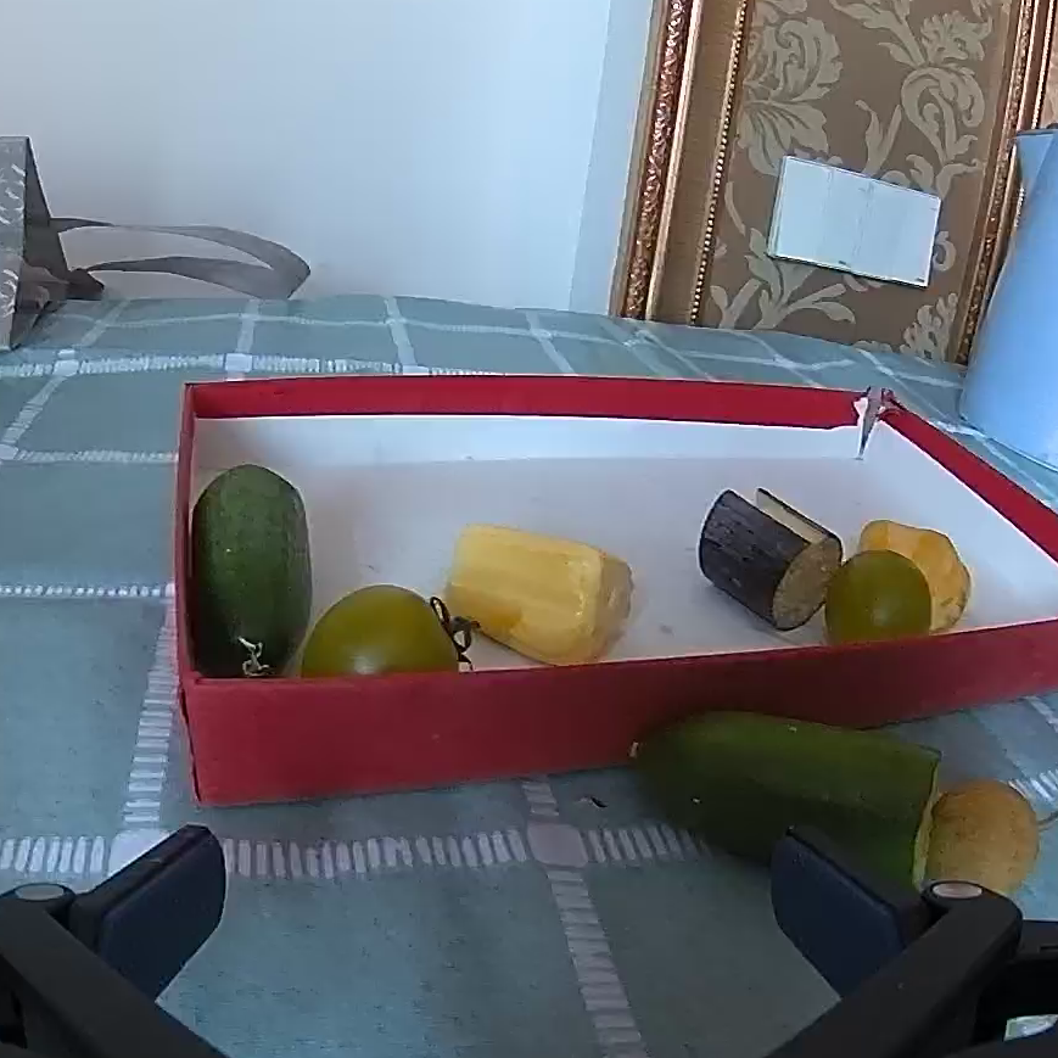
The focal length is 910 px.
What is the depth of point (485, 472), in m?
0.35
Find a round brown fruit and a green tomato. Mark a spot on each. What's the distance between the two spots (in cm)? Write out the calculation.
Round brown fruit: pixel (980, 838), depth ≈ 18.0 cm
Green tomato: pixel (380, 633), depth ≈ 19.7 cm
Difference across the image ≈ 14.1 cm
Depth difference = 19.7 - 18.0 = 1.7 cm
Distance = √(difference across the image² + depth difference²) = √(14.1² + 1.7²) = 14.2 cm
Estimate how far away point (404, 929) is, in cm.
17.0
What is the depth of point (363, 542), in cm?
29.2
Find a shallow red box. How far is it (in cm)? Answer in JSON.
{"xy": [463, 722], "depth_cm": 19.0}
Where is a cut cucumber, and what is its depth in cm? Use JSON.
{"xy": [791, 783], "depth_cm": 18.1}
